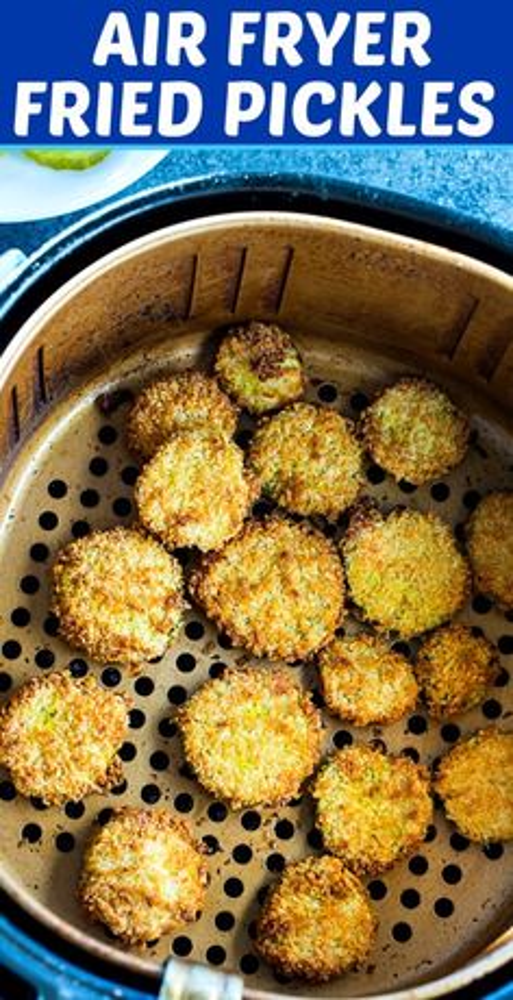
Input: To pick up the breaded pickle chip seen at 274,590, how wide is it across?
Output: 4.8 cm
